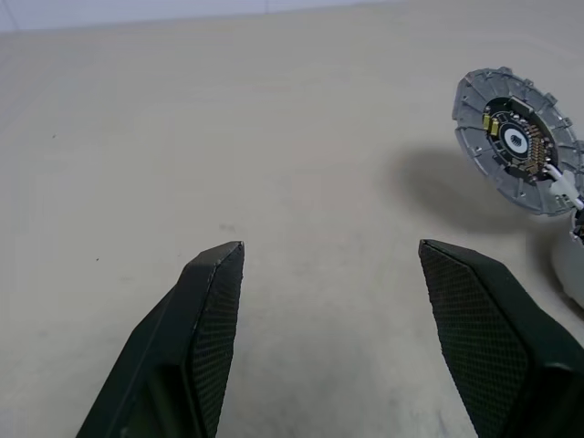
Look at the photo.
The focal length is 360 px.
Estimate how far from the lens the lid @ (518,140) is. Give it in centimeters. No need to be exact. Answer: about 19cm
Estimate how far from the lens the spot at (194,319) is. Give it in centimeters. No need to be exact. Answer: about 7cm
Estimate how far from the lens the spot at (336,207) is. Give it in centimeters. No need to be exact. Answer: about 21cm
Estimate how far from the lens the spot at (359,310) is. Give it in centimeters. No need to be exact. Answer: about 16cm
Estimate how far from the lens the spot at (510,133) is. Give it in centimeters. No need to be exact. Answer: about 19cm
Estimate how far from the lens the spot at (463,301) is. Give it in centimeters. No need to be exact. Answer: about 8cm
